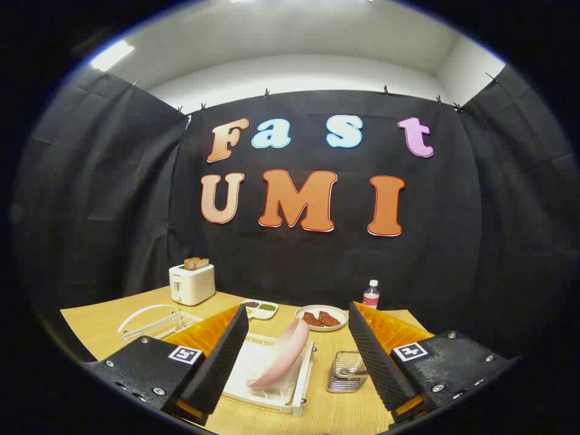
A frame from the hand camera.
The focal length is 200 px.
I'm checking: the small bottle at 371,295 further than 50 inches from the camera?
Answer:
no
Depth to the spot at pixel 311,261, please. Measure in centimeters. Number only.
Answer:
83.2
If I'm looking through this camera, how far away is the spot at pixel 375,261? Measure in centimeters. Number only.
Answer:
76.2
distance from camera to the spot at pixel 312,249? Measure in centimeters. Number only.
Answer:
84.0
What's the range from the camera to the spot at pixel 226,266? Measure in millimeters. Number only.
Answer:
936
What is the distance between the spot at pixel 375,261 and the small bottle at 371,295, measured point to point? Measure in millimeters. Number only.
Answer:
222
